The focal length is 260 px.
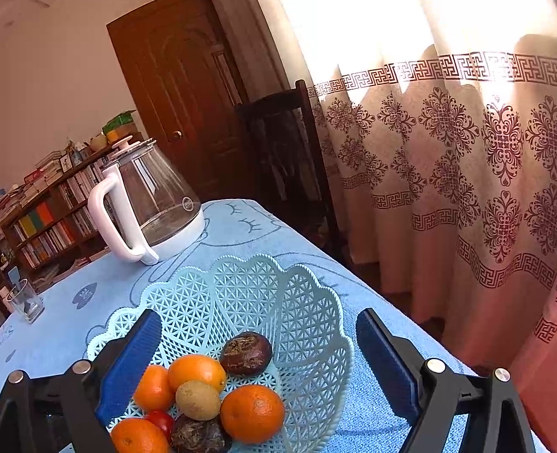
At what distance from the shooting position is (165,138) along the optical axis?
5.815 feet

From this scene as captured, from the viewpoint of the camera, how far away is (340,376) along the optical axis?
0.387ft

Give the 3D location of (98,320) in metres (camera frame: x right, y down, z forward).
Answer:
(-0.252, 0.131, 0.292)

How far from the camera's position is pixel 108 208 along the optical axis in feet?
1.134

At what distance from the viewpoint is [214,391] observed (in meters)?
0.134

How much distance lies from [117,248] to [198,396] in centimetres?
28.5

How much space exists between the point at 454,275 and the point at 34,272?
9.699 ft

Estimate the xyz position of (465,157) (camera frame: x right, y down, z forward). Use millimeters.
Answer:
(377, -141, 419)

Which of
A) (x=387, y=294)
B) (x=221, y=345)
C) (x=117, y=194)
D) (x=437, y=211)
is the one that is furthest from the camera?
(x=387, y=294)

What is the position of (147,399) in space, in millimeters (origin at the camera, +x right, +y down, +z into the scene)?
(-94, 127, 145)

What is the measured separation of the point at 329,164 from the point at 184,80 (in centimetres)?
130.3

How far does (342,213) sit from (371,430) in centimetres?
114.5

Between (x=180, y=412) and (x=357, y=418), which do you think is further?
(x=180, y=412)

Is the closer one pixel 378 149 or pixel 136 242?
pixel 136 242

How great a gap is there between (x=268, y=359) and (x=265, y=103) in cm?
115.3

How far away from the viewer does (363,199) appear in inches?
41.00

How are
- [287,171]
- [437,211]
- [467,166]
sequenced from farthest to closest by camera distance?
[287,171] → [437,211] → [467,166]

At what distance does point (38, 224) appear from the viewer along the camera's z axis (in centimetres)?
156.8

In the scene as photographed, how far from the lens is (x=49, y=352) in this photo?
248 millimetres

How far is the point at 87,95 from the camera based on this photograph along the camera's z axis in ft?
4.715

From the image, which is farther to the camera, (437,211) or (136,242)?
(437,211)

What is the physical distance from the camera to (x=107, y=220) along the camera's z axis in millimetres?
311

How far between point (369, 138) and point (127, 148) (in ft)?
2.190
